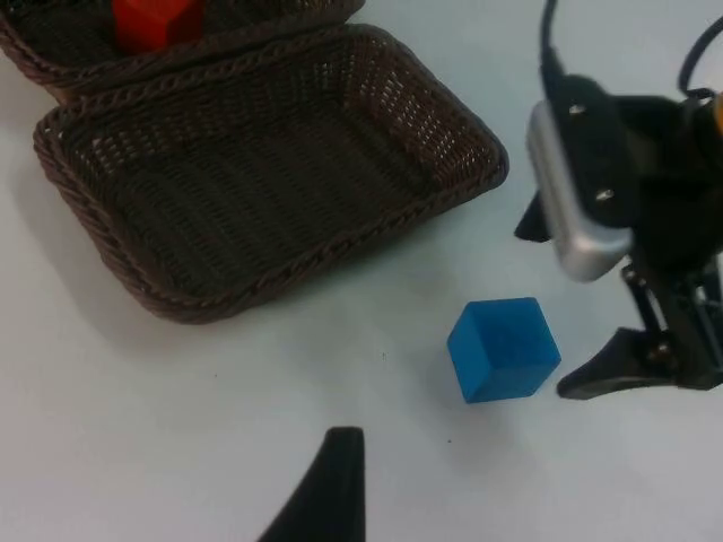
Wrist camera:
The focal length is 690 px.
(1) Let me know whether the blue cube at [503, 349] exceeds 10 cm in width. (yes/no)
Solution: No.
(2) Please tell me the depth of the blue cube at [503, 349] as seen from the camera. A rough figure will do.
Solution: About 43 cm.
